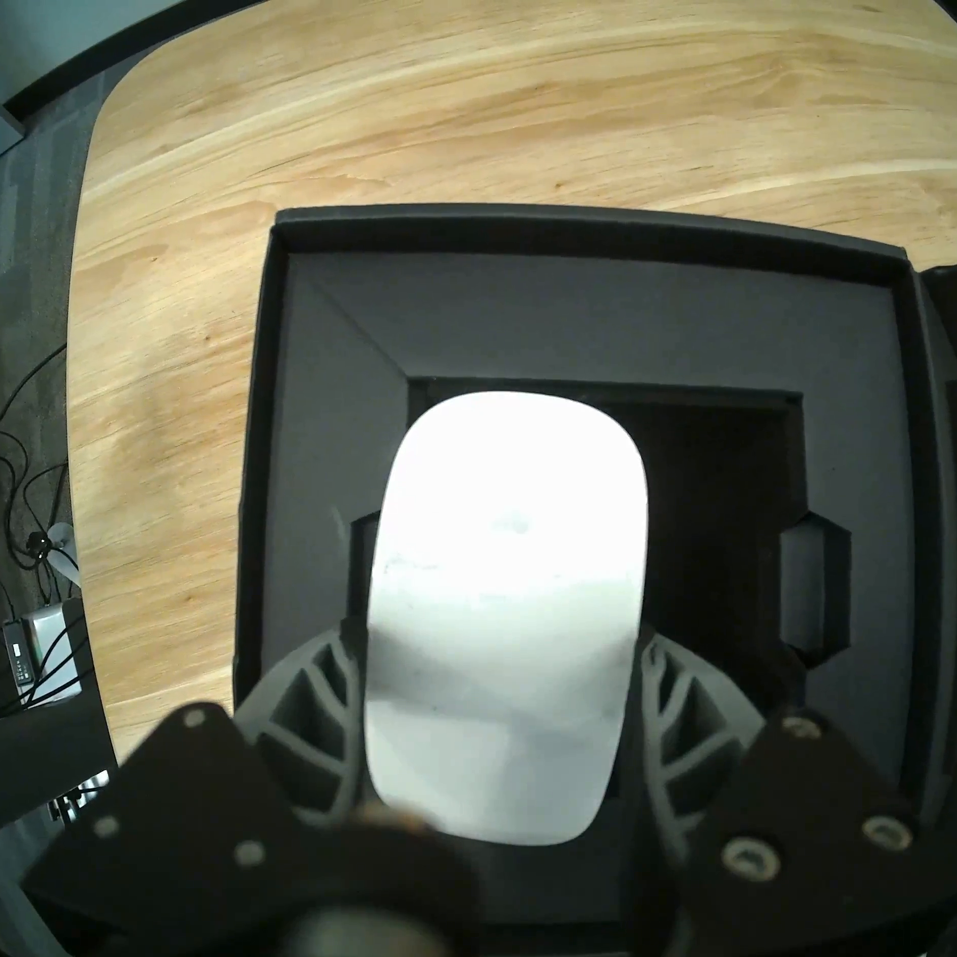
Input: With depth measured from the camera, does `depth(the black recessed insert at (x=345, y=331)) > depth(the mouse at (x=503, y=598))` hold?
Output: yes
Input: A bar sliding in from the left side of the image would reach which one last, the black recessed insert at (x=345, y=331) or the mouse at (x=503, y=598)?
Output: the mouse
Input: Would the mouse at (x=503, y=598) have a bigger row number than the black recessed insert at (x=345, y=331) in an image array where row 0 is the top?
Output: yes
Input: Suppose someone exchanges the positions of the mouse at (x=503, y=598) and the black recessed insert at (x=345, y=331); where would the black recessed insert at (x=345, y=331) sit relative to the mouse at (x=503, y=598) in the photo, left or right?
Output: right
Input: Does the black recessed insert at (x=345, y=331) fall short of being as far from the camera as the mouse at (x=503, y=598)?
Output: no
